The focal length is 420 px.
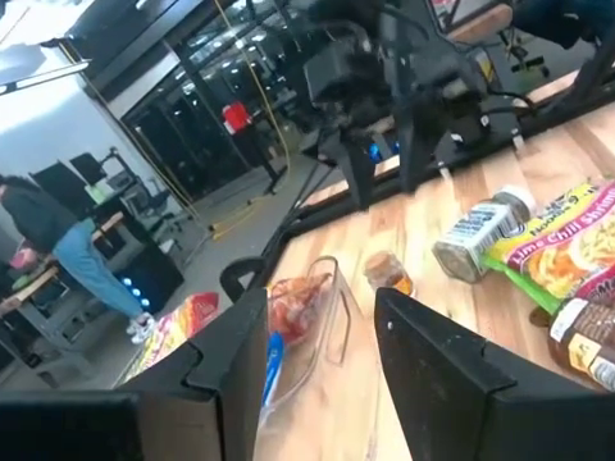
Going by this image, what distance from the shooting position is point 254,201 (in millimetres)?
4570

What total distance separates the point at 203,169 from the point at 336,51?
4.974 m

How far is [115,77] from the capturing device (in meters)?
4.750

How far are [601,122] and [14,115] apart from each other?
5.038 meters

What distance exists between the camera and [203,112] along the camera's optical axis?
15.843 ft

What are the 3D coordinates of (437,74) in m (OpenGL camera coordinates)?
(0.102, 0.123, -0.333)

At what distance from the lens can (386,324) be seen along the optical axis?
98mm

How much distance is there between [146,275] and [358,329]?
11.346ft

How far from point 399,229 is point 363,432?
0.315 metres

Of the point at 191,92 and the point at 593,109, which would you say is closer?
the point at 593,109

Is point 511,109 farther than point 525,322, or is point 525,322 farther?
point 511,109

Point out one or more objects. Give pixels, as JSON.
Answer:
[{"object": "person", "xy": [57, 243]}]

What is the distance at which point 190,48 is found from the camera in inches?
182.11

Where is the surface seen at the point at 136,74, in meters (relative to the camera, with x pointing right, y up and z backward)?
(-1.994, 1.811, -4.735)

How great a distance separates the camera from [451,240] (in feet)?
1.389

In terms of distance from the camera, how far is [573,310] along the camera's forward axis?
28.4 cm

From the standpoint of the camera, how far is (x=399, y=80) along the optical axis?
375 millimetres
